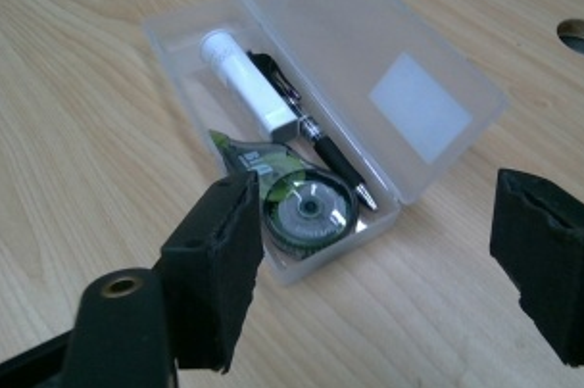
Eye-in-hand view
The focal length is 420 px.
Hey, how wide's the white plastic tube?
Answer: Approximately 1.9 centimeters
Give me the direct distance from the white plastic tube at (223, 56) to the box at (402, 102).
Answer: Approximately 12.2 centimeters
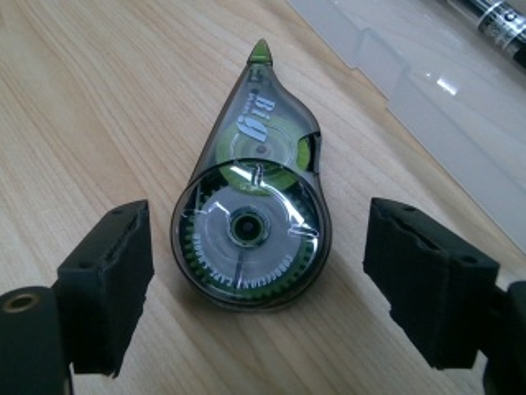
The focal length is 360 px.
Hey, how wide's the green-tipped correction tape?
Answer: Approximately 4.4 centimeters
